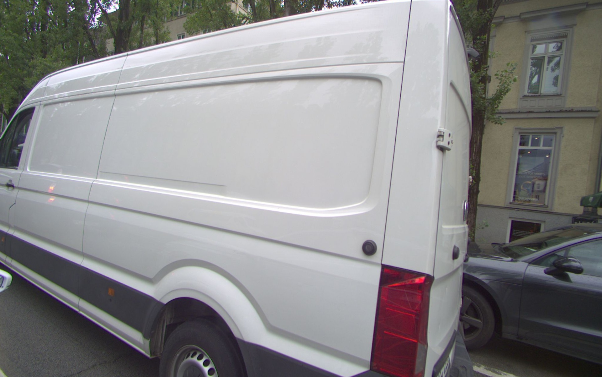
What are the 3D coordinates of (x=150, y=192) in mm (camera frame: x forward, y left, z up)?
(2137, 1051, 30)

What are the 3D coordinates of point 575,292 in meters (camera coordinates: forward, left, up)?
(3.09, -2.73, -0.92)

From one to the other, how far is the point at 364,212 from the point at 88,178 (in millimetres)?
2453

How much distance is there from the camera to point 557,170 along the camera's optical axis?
12226 millimetres

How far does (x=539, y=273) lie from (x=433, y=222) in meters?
2.94

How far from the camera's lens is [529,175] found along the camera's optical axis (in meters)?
13.1

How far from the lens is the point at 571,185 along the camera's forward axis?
39.3ft

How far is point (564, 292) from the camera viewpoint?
3.17 m

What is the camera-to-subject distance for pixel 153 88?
2310 millimetres

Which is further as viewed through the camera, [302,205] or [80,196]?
[80,196]

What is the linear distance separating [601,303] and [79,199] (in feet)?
15.9

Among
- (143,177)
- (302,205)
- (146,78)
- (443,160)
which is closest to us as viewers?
(443,160)

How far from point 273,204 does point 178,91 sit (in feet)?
3.78

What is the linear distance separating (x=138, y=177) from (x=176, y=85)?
71cm

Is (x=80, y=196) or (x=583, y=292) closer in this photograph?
(x=80, y=196)

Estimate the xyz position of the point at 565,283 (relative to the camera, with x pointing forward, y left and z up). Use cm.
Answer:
(315, -268, -85)

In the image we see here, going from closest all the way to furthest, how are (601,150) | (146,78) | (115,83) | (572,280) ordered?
(146,78) → (115,83) → (572,280) → (601,150)

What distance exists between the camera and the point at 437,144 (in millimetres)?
1300

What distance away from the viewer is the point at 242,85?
1.74 metres

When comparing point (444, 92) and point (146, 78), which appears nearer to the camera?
point (444, 92)

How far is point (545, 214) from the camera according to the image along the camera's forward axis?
12288 mm

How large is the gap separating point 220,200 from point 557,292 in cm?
350

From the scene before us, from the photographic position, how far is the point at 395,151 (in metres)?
1.38
